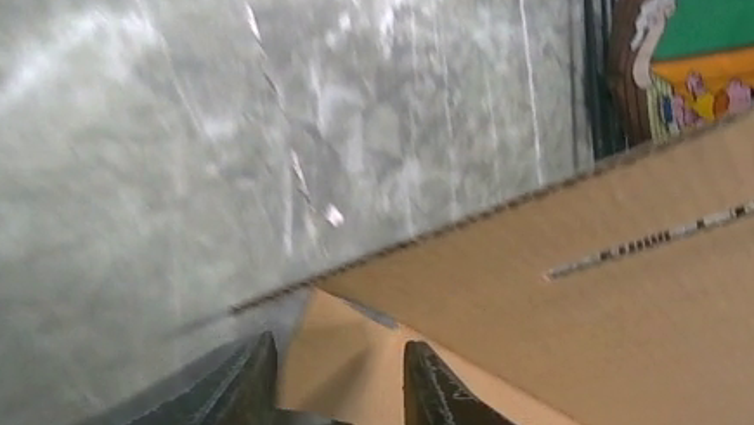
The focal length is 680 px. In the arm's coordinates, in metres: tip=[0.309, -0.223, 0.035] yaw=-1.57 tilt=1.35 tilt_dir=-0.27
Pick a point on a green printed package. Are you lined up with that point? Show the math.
Green printed package: at (718, 35)
Going straight down, the gripper lands at: (265, 367)
Offset right in the picture ~ 0.199 m
Offset up in the picture ~ 0.182 m
Picture right, in the arm's axes = (cos(yaw), sin(yaw)) = (cos(-1.57), sin(-1.57)) = (0.001, -1.000)
Picture up, in the arm's axes = (-sin(yaw), cos(yaw)) = (1.000, 0.001)
Move = offset right * picture right + offset up * picture up = 0.199 * (0.001, -1.000) + 0.182 * (1.000, 0.001) = (0.182, -0.199) m
Target = tip + move = (0.309, -0.223) + (0.182, -0.199) = (0.491, -0.422) m
Distance to move = sqrt(0.182**2 + (-0.199)**2) = 0.270 m
Lined up (within 0.02 m)? 0.270 >= 0.02, so no
